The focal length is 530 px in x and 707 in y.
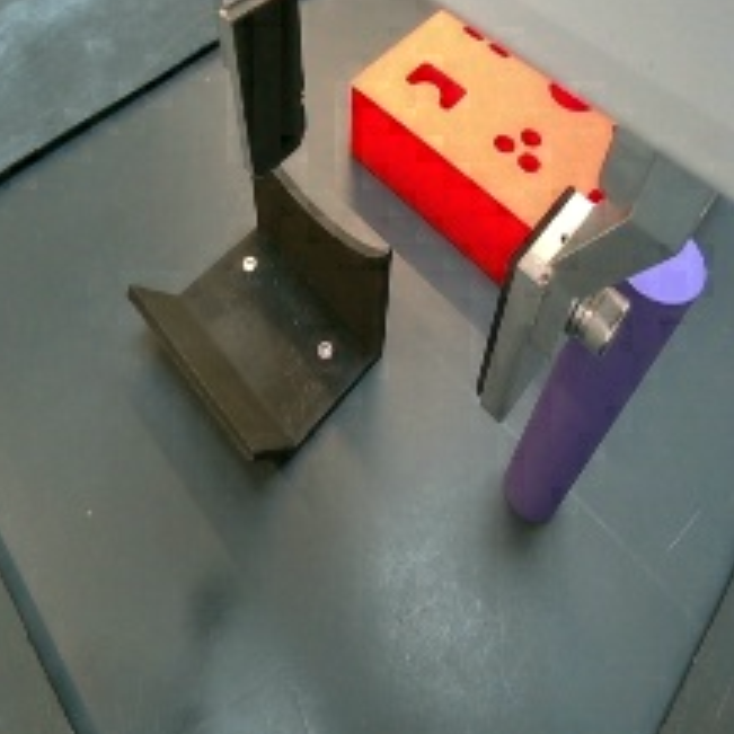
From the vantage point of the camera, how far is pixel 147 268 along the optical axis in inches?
14.53

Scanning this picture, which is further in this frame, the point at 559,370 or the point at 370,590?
the point at 370,590

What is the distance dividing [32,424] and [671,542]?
0.38 metres

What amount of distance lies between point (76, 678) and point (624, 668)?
276mm

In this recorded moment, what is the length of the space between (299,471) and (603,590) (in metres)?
0.17

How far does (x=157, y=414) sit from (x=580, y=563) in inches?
10.04

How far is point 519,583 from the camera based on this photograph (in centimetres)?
28.9

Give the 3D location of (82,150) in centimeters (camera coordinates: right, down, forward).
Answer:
(-23.1, -13.2, 41.7)

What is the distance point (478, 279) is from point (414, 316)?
2.12 inches

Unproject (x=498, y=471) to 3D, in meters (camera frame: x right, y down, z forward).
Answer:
(0.078, 0.046, 0.315)

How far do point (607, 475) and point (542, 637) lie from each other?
0.09 metres

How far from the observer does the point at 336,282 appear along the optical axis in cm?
33.2

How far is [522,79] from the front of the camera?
39.4 cm

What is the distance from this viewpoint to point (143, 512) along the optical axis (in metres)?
0.29

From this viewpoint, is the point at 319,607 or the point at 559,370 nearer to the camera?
the point at 559,370

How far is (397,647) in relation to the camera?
272 mm

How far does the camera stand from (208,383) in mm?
292

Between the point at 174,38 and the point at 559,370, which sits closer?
the point at 559,370

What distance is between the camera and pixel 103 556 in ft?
0.93

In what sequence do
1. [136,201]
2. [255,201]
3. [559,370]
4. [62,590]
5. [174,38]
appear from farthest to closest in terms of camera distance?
[174,38]
[136,201]
[255,201]
[62,590]
[559,370]

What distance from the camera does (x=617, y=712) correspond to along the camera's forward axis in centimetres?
26.4

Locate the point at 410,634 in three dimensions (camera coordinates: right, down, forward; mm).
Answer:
(23, 104, 275)

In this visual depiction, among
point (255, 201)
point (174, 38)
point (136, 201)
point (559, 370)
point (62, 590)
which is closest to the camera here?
point (559, 370)
